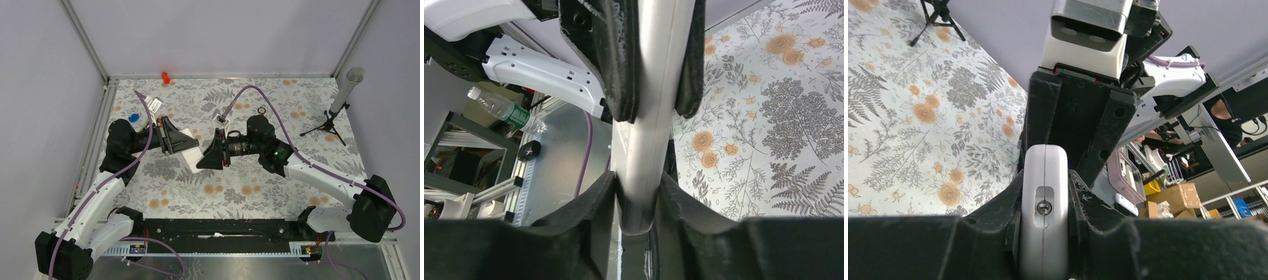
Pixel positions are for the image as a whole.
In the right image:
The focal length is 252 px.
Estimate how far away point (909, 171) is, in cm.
41.3
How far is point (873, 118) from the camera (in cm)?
41.2
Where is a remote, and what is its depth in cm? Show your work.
Pixel: (1044, 175)
Edge pixels: (1021, 212), (1067, 212)
Size in the image = 1067 - 1021 = 46 px
Physical size ≈ 1.6 cm
Distance from the camera = focal length · physical size / size in the image = 252 · 1.6 / 46 = 8.8 cm
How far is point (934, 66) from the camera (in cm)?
57.9
